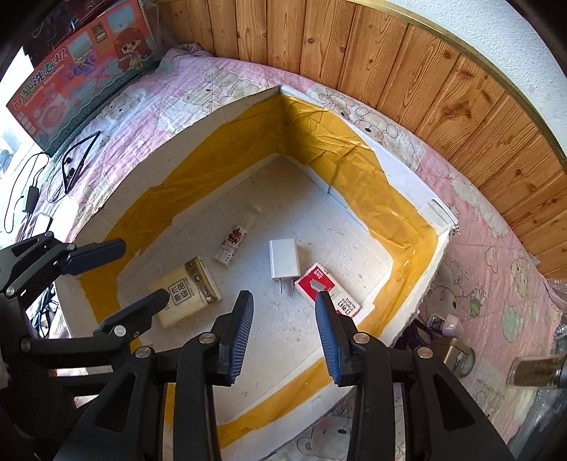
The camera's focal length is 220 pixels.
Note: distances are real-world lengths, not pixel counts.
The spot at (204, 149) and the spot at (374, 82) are 13.1 inches apart.
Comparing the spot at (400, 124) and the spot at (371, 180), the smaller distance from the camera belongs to the spot at (371, 180).
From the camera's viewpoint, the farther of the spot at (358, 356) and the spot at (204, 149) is the spot at (204, 149).
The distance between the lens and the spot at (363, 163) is 7.5 inches.
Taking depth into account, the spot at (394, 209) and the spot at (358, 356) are 6.6 inches apart.
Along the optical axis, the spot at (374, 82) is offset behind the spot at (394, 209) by 4.0 inches.
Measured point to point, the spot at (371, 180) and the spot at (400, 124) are 10.3 inches apart.
